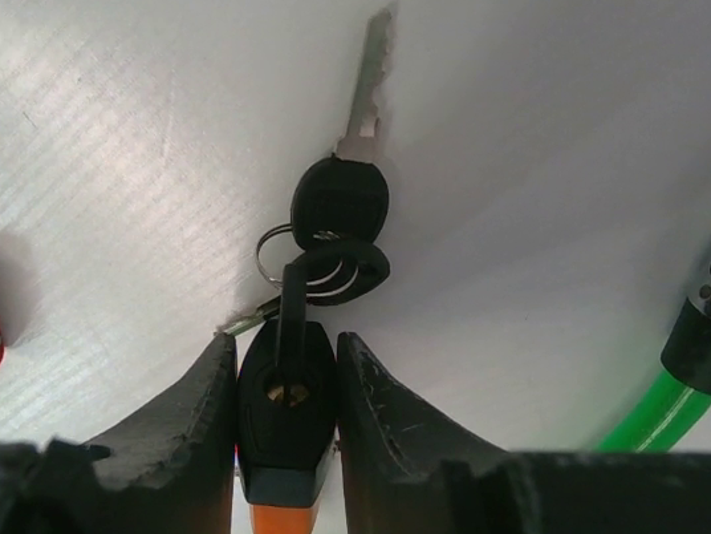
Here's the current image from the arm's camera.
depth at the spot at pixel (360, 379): 0.11 metres
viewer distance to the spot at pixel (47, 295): 0.15 metres
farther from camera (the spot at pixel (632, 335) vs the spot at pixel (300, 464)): the spot at pixel (632, 335)
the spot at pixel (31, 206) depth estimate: 0.14 metres
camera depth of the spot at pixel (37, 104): 0.12 metres
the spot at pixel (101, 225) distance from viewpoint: 0.14 metres
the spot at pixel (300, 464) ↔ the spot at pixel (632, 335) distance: 0.09 metres
